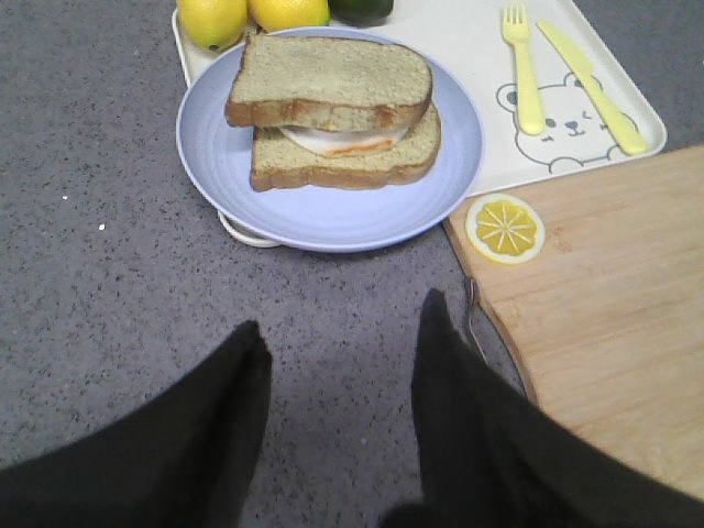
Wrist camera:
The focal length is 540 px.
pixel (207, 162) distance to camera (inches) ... 15.4
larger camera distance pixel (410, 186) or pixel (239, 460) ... pixel (410, 186)
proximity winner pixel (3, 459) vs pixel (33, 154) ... pixel (3, 459)
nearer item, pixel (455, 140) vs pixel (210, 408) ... pixel (210, 408)
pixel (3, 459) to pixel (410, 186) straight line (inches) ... 12.1
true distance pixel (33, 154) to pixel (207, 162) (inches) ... 5.4
